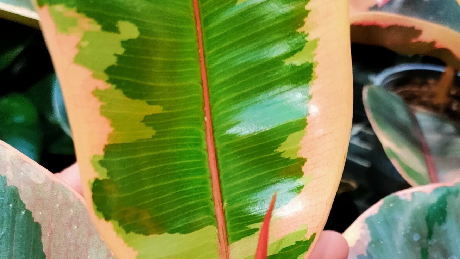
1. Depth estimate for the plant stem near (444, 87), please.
roughly 0.487 meters
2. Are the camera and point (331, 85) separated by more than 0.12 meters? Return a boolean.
true
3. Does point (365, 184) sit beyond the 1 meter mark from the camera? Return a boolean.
false
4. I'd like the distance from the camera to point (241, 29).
roughly 0.217 meters
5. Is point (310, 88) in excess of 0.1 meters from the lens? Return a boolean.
true
